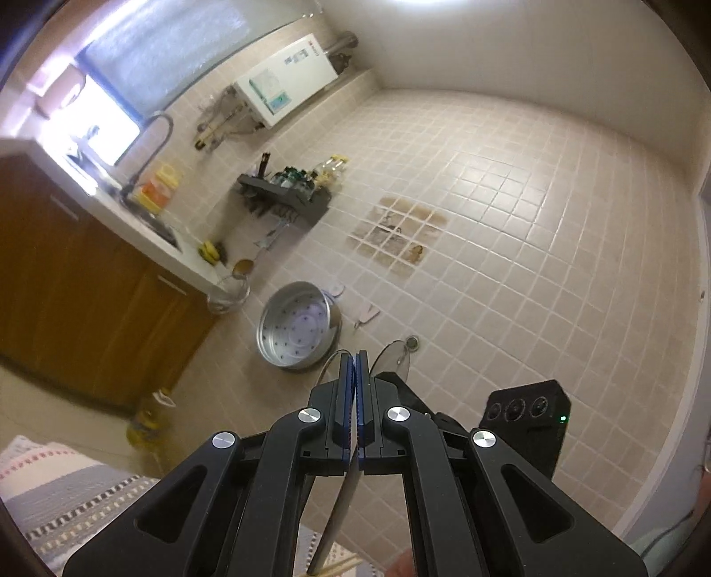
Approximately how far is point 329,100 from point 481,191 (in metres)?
1.077

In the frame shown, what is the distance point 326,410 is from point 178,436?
46.27 inches

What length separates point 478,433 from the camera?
0.225 feet

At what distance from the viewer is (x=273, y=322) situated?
84.3 centimetres

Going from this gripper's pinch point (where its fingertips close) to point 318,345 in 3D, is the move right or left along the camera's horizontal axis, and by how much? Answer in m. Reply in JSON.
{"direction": "left", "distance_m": 0.096}

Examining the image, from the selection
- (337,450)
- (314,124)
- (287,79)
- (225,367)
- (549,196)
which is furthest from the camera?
(314,124)

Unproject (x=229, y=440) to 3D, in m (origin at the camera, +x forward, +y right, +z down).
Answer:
(0.064, -0.036, 0.043)

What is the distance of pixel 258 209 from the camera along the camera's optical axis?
120.7cm

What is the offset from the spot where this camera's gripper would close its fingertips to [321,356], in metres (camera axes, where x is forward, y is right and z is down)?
(0.594, -0.092, 0.135)

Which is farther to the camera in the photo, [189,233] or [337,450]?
[189,233]

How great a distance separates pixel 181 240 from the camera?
3.444 ft

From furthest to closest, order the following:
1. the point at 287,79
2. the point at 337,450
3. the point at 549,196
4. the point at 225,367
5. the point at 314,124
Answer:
the point at 314,124
the point at 287,79
the point at 225,367
the point at 549,196
the point at 337,450

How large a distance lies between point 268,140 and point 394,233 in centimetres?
96.5

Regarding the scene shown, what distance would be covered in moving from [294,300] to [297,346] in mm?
158

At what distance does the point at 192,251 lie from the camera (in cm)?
104.9

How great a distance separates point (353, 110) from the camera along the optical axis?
1.400m

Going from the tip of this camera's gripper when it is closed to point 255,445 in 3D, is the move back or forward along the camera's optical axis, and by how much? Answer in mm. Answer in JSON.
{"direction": "back", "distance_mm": 59}

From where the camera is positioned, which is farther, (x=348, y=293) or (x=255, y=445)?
(x=348, y=293)

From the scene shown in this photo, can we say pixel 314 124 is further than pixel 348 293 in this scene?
Yes

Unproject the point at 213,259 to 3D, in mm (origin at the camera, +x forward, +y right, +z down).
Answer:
(1171, -677, -160)

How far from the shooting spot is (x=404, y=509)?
1.546ft

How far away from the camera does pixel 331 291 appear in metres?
0.830

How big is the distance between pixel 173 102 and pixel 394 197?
3.823 ft

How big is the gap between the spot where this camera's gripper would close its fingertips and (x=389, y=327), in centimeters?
57.8

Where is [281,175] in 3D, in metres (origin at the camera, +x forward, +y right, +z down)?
(0.985, -0.296, -0.466)

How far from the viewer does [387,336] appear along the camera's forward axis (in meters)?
0.691

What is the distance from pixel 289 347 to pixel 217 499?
0.772 metres
